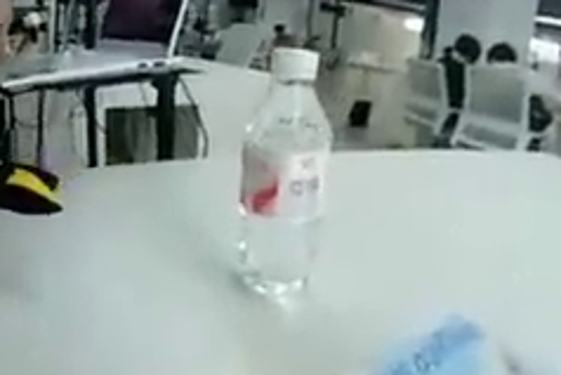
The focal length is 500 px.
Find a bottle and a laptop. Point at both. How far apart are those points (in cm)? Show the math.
Bottle: at (288, 140), depth ≈ 32.3 cm
Laptop: at (140, 22), depth ≈ 72.8 cm
Offset across the image ≈ 38.7 cm
Depth offset = 72.8 − 32.3 = 40.5 cm
Total distance = √(offset across the image² + depth offset²) = √(38.7² + 40.5²) = 56.0 cm
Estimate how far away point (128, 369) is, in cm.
28.3
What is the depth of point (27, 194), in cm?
33.2
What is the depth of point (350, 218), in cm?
54.5
